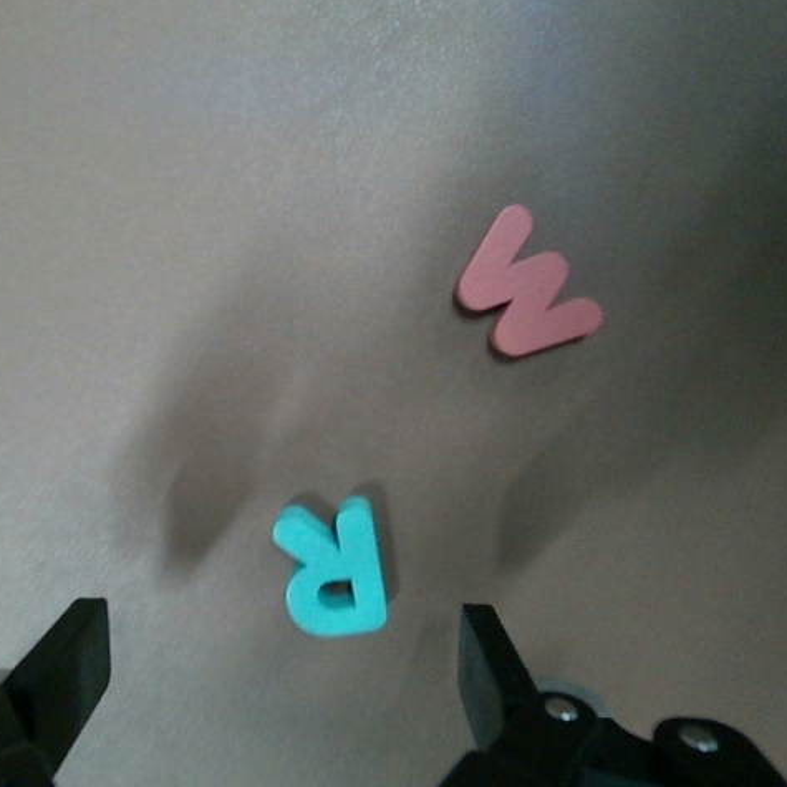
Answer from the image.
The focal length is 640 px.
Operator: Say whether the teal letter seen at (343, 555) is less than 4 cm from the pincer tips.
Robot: Yep
